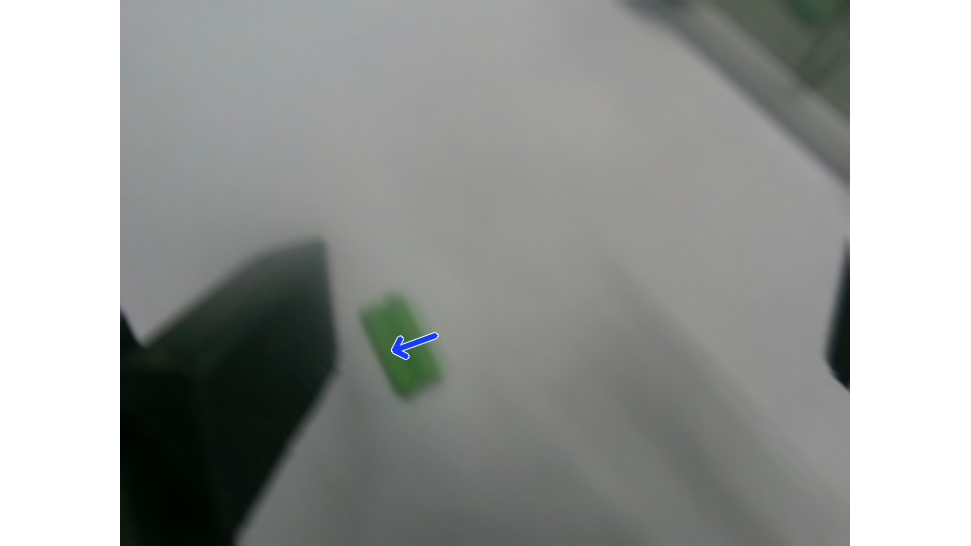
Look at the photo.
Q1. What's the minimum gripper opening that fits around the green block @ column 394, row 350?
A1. 1.3 centimeters

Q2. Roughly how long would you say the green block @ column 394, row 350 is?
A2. 2.6 centimeters

